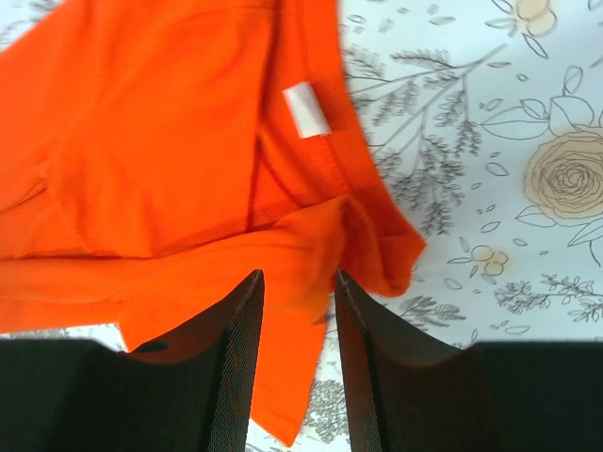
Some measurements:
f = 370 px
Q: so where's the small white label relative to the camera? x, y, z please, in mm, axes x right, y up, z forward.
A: (3, 55, 179)
